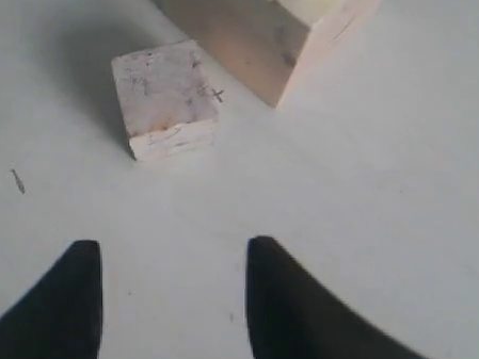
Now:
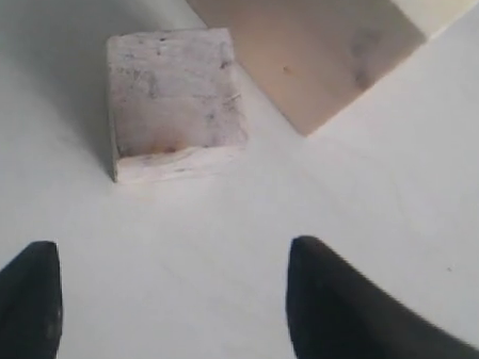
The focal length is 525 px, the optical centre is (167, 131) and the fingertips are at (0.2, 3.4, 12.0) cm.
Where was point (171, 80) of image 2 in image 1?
[158, 81]
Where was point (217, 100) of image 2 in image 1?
[192, 90]
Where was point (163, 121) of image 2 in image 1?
[156, 109]
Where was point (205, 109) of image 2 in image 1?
[185, 97]
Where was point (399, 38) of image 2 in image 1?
[297, 30]
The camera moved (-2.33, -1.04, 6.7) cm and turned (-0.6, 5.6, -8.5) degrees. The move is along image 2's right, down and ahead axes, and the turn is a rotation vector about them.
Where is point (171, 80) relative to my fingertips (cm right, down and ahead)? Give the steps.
Match in image 1: (158, 81)
Lens distortion: small
With the camera's turn undone = (158, 81) rotated by (0.6, -5.6, 8.5) degrees = (115, 71)
Disparity in x = 115 - 171 = -56 px
Pixels from centre = 115 - 167 = -52 px
Depth = (focal length * move right - pixels from centre * move ahead) / disparity = (525 * (-2.33) - (-52) * 6.7) / (-56) = (-1223.25 - (-348.4)) / (-56) = -874.85 / (-56) = 15.6 cm
Right of the camera = (x - centre x) * depth / focal length = (171 - 167) * 15.6 / 525 = 0.1 cm
Down from the camera = (y - centre y) * depth / focal length = (80 - 131) * 15.6 / 525 = -1.5 cm
Offset = (right, down, depth) - fingertips = (0.1, -1.5, 15.6) - (0.2, 3.4, 12.0) = (-0.1, -4.9, 3.6) cm
Between the fingers? no
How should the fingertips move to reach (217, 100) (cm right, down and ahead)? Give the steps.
Match in image 1: (192, 90)
Lens distortion: small
With the camera's turn undone = (192, 90) rotated by (0.6, -5.6, 8.5) degrees = (147, 85)
Disparity in x = 147 - 217 = -70 px
Pixels from centre = 147 - 167 = -20 px
Depth = (focal length * move right - pixels from centre * move ahead) / disparity = (525 * (-2.33) - (-20) * 6.7) / (-70) = (-1223.25 - (-134)) / (-70) = -1089.25 / (-70) = 15.6 cm
Right of the camera = (x - centre x) * depth / focal length = (217 - 167) * 15.6 / 525 = 1.5 cm
Down from the camera = (y - centre y) * depth / focal length = (100 - 131) * 15.6 / 525 = -0.9 cm
Offset = (right, down, depth) - fingertips = (1.5, -0.9, 15.6) - (0.2, 3.4, 12.0) = (1.3, -4.3, 3.6) cm
Between the fingers? no
